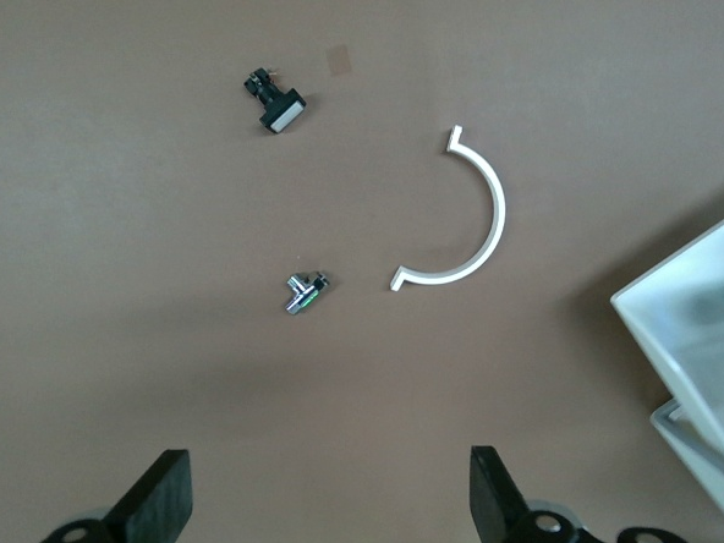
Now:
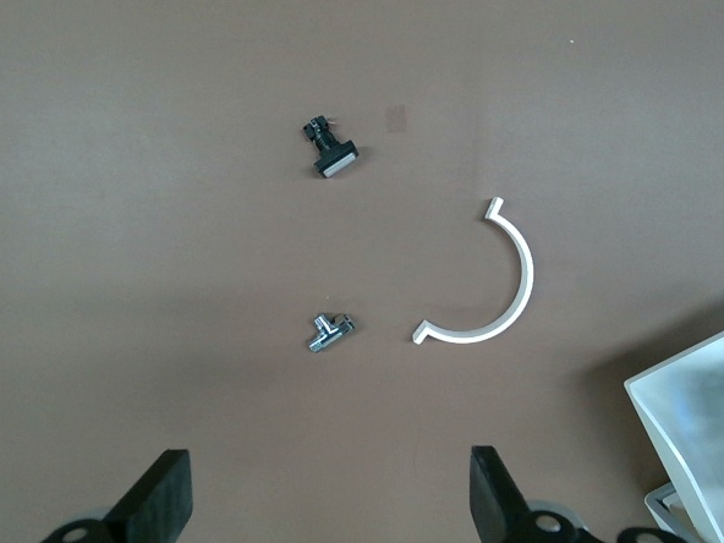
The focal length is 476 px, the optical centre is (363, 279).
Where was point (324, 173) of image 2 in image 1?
[273, 127]
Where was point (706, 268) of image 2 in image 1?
[686, 169]
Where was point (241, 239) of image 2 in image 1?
[201, 209]
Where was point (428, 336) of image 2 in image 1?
[406, 282]
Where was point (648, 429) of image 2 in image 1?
[640, 343]
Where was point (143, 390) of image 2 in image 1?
[131, 377]
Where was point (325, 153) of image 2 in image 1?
[270, 106]
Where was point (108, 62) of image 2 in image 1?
[33, 45]
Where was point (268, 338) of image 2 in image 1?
[245, 307]
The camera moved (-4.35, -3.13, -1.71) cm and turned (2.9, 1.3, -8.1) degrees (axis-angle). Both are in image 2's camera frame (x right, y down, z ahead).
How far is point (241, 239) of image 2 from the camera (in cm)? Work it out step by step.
Same point in image 1: (201, 209)
Lens distortion: small
Corrected for the turn = (201, 209) rotated by (-2.9, -1.3, 8.1) degrees = (200, 210)
Shift in x = 200 − 241 = -41 px
Pixels from centre = 200 − 363 = -163 px
Depth = (focal length × move right − pixels from centre × move ahead) / shift = (476 × (-4.35) − (-163) × (-1.71)) / (-41) = (-2070.6 − 278.73) / (-41) = -2349.33 / (-41) = 57.3 cm
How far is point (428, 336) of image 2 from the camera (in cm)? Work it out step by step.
Same point in image 1: (406, 282)
Lens distortion: small
Corrected for the turn = (406, 282) rotated by (-2.9, -1.3, 8.1) degrees = (393, 311)
Shift in x = 393 − 428 = -35 px
Pixels from centre = 393 − 363 = 30 px
Depth = (focal length × move right − pixels from centre × move ahead) / shift = (476 × (-4.35) − 30 × (-1.71)) / (-35) = (-2070.6 − (-51.3)) / (-35) = -2019.3 / (-35) = 57.7 cm
